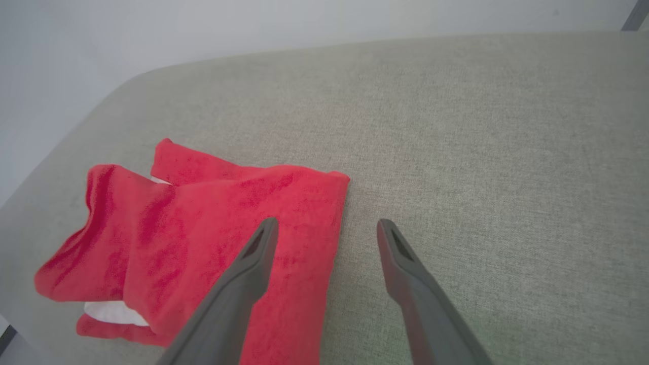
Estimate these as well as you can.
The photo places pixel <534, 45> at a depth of 25.6 cm.
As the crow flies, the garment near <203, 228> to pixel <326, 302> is 9.8 cm.
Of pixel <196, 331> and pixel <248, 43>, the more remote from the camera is pixel <248, 43>.
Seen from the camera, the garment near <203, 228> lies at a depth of 17.4 cm.
